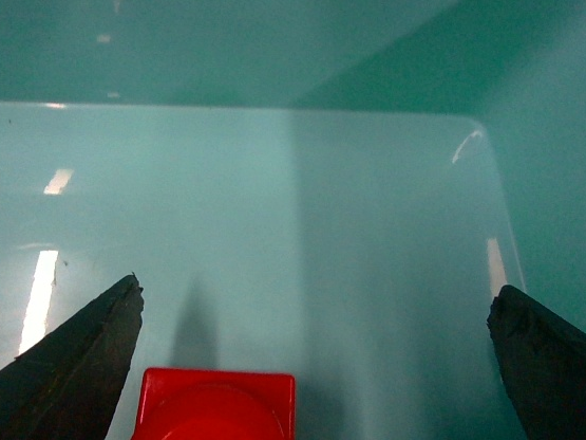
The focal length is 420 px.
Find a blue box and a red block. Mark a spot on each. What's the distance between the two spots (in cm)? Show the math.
Blue box: at (251, 198), depth ~ 13.8 cm
Red block: at (216, 404), depth ~ 7.9 cm
Offset in the image plane ~ 3.8 cm
Depth offset = 13.8 - 7.9 = 5.9 cm
Distance = sqrt(offset in the image plane**2 + depth offset**2) = sqrt(3.8**2 + 5.9**2) = 7.0 cm
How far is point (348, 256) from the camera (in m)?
0.133
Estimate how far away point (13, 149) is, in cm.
13.9
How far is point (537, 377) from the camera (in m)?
0.084
